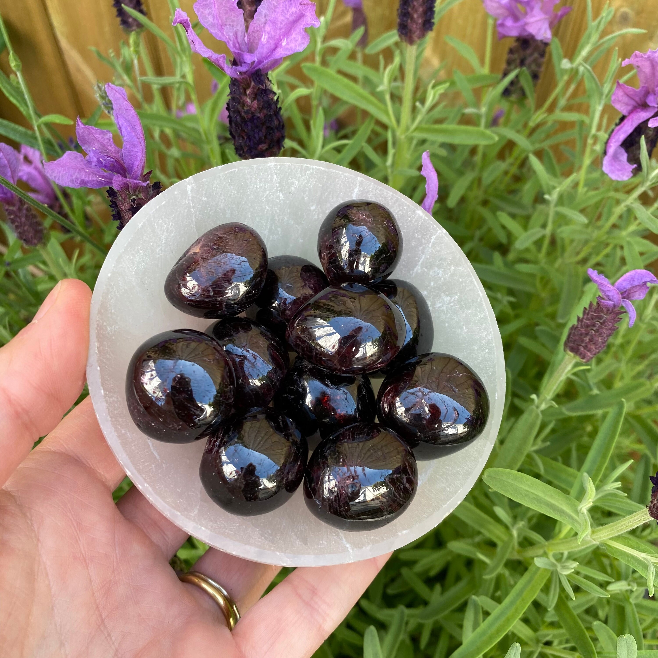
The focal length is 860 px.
Prompt: What's the actual width across the dark red polished stone located at x=348, y=329? A rough figure will do.
Response: 2 cm

Prompt: Calculate the distance from the gold ring located at x=214, y=595 to the dark red polished stone located at x=348, y=329. A rough figure will do.
Response: 8 cm

